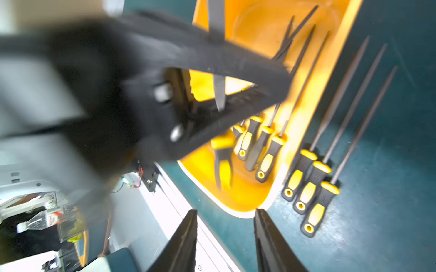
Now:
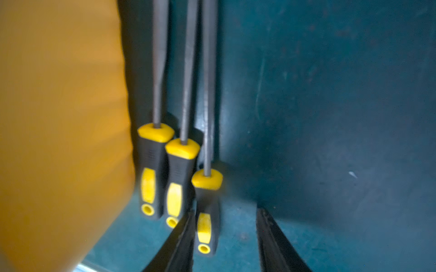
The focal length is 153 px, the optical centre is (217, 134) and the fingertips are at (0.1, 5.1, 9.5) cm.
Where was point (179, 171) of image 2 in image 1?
[317, 177]
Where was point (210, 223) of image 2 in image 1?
[322, 212]
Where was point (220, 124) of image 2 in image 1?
[347, 161]
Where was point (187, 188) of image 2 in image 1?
[316, 189]
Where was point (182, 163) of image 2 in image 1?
[321, 173]
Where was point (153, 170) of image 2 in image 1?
[301, 172]
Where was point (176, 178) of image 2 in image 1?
[314, 180]
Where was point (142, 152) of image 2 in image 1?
[298, 161]
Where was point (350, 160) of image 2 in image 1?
out of view
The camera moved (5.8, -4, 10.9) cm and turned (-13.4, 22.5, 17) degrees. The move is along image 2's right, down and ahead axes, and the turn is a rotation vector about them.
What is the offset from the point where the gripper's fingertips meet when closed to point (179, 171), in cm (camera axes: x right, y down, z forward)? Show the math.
Same point in image 1: (317, 177)
Lens distortion: small
With the camera's turn undone = (317, 177) rotated by (13.4, -22.5, -17) degrees = (247, 119)
Disparity in x = 247 - 179 = 68 px
Pixels from centre = 247 - 217 = 30 px
Depth = (focal length * move right - pixels from centre * move ahead) / disparity = (153 * 5.8 - 30 * 10.9) / 68 = (887.4 - 327) / 68 = 560.4 / 68 = 8.2 cm
Right of the camera: about -2.1 cm
Down from the camera: about 1.8 cm
From the fingertips = (right, down, depth) - fingertips = (-2.1, 1.8, 8.2) - (0.1, 5.1, 9.5) = (-2.2, -3.3, -1.3) cm
Would the fingertips close on that exact spot? no
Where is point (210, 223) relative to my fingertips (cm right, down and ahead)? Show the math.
Same point in image 1: (322, 212)
Lens distortion: small
With the camera's turn undone = (322, 212) rotated by (13.4, -22.5, -17) degrees = (255, 144)
Disparity in y = 144 - 223 = -79 px
Pixels from centre = 144 - 134 = 10 px
Depth = (focal length * move down - pixels from centre * move ahead) / disparity = (153 * (-4) - 10 * 10.9) / (-79) = (-612 - 109) / (-79) = -721 / (-79) = 9.1 cm
Right of the camera: about -0.5 cm
Down from the camera: about 4.9 cm
From the fingertips = (right, down, depth) - fingertips = (-0.5, 4.9, 9.1) - (0.1, 5.1, 9.5) = (-0.6, -0.2, -0.4) cm
Would the fingertips close on that exact spot? yes
